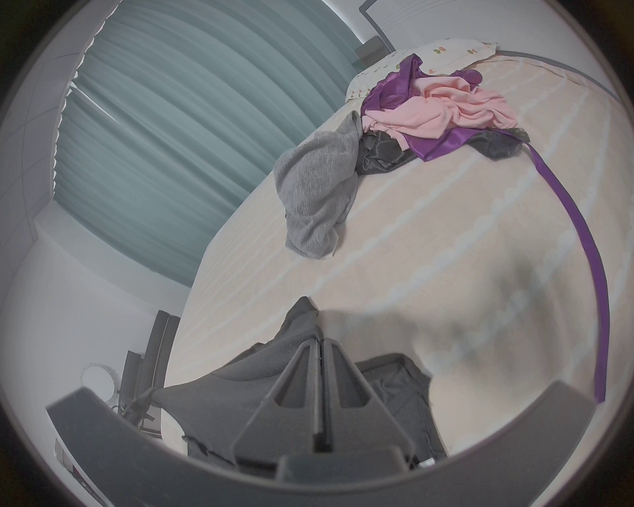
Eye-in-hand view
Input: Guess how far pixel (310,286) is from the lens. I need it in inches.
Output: The depth is 10.0in.
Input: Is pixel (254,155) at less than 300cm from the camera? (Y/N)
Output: Y
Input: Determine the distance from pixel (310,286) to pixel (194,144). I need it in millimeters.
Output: ~1536mm
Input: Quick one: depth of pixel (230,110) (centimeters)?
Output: Roughly 94.1cm from the viewpoint.
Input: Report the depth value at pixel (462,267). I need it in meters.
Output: It's 0.130m away.
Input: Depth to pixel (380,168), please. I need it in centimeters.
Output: I'd say 27.1cm.
